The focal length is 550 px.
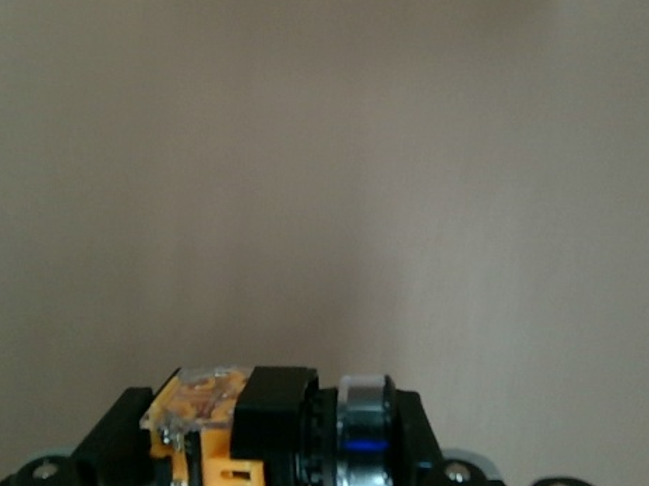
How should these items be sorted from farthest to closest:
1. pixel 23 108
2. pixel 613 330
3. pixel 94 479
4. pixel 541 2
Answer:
1. pixel 23 108
2. pixel 541 2
3. pixel 613 330
4. pixel 94 479

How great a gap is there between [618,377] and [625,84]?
0.160 meters

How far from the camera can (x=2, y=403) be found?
0.313 m

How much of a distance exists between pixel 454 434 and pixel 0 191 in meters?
0.301

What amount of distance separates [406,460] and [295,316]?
7.11 inches

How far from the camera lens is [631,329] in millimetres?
288

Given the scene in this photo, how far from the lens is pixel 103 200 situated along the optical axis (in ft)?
1.055

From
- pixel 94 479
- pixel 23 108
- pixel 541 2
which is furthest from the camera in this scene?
pixel 23 108

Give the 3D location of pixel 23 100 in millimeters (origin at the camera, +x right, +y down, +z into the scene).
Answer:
(-191, -91, 334)

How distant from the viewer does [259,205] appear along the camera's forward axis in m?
0.313

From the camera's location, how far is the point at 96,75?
0.332m

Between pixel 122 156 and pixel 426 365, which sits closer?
pixel 426 365

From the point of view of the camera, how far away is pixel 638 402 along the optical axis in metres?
0.284

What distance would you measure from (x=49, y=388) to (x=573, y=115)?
336 millimetres

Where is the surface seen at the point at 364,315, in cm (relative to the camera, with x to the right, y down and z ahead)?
(2.2, 3.9, 30.1)

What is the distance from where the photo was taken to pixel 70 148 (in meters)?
0.327

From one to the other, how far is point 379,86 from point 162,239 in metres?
0.156

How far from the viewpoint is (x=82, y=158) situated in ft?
1.069

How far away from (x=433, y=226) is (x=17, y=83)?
275mm

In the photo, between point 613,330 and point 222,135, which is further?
point 222,135

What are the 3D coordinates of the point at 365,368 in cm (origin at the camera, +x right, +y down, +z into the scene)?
(2.2, 6.8, 29.8)

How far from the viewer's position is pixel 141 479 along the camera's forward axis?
141mm

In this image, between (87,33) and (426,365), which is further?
(87,33)
